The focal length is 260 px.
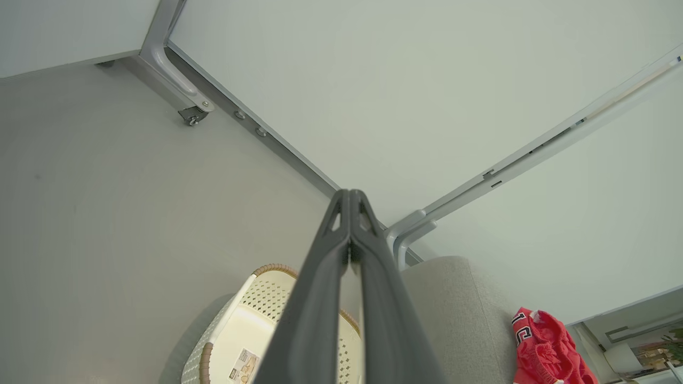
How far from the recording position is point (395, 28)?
0.640 m

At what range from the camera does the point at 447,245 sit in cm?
101.9

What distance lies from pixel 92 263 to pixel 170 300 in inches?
5.46

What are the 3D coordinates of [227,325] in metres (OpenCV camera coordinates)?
(-0.219, 0.272, 0.496)

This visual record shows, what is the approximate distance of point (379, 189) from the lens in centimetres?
91.6

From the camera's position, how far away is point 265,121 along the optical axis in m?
0.825

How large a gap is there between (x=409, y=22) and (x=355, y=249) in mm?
705

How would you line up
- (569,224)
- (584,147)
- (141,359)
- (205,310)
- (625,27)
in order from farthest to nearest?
(569,224) → (584,147) → (625,27) → (205,310) → (141,359)

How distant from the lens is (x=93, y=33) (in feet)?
1.531

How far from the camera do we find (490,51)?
64.1cm

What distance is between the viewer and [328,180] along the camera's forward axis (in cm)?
92.1

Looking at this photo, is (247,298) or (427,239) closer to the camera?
(247,298)

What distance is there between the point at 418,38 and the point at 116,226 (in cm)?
76.9

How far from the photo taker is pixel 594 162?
762 millimetres

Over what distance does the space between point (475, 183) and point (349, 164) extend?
1.377ft

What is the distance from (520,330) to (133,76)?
110.5 centimetres

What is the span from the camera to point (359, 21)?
64.1 cm

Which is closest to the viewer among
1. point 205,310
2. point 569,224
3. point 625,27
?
point 205,310

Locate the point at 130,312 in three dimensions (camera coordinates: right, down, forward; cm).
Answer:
(-34.7, 21.2, 41.5)

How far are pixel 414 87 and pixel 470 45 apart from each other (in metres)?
0.161

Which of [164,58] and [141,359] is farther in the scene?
[164,58]

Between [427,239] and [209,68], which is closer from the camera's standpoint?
[209,68]

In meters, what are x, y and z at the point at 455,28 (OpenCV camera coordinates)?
(0.275, -0.376, 0.623)
